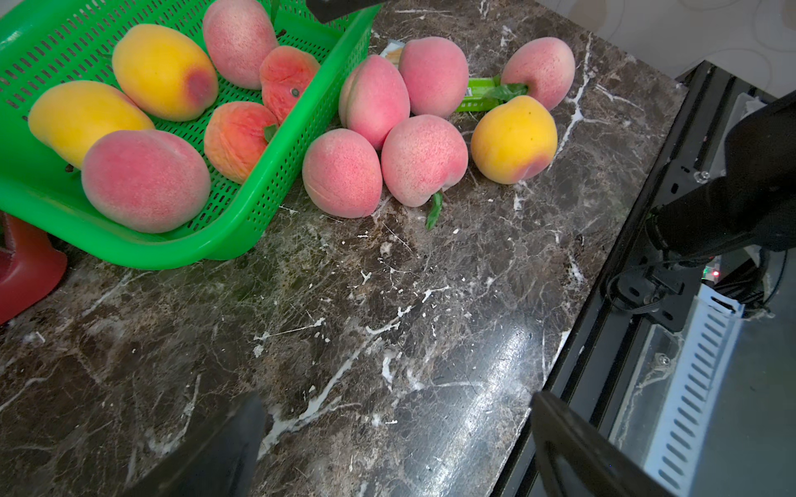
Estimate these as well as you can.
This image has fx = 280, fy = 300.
- Does moving the basket at (89, 28) to the image centre require decreasing its x-coordinate? Return JSON.
- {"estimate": "no"}
- If the robot's leftward approach in the camera view was meant to end in line with the pink fuzzy peach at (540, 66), which error did it make, overshot or stopped short? Return JSON.
- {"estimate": "overshot"}
- Which vertical edge of the picture, right or left, is nearest to the pink fuzzy peach? Return JSON.
- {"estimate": "right"}
